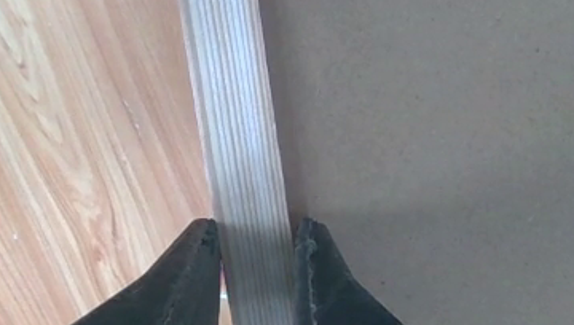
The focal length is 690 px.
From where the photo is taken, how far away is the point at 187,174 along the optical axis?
282 millimetres

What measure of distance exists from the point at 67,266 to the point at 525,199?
207mm

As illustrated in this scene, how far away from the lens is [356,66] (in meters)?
0.170

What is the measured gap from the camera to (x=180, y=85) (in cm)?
27.2

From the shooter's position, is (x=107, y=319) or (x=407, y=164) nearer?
(x=107, y=319)

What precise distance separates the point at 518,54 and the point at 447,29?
0.064 feet

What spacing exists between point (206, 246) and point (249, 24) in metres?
0.045

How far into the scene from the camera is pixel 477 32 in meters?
0.168

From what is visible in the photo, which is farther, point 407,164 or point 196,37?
point 407,164

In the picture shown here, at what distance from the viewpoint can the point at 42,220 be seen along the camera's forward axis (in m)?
0.303

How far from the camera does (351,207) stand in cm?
18.3

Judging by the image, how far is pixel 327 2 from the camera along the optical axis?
0.164m

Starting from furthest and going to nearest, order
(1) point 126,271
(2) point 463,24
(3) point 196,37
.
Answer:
(1) point 126,271, (2) point 463,24, (3) point 196,37

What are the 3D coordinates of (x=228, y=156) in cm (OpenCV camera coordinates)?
(-1.2, -0.1, 14.2)

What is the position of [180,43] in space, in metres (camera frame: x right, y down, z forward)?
(-0.042, -0.047, 0.268)

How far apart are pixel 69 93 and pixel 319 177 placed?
0.148m

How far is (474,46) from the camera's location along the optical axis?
16.9 centimetres

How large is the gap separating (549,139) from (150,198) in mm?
169

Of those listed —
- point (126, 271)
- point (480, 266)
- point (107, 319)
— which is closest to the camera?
point (107, 319)

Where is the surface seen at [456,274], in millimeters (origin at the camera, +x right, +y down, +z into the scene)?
(47, 31, 189)

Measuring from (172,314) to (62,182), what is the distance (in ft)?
0.718

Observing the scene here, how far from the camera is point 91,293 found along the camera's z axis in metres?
0.307

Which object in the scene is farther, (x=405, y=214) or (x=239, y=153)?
(x=405, y=214)
